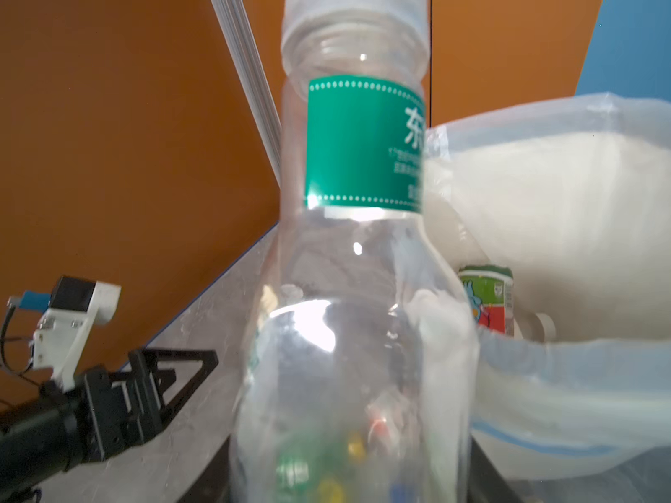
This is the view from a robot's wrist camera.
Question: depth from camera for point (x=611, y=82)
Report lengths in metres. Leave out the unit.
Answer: 0.338

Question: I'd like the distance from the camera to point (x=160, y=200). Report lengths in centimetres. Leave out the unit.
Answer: 58.6

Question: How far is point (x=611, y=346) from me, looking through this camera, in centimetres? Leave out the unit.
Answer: 11.0

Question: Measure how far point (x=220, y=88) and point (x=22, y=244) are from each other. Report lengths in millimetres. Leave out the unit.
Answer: 426

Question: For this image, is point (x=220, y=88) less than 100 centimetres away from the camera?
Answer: Yes.

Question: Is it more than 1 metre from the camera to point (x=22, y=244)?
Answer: No.

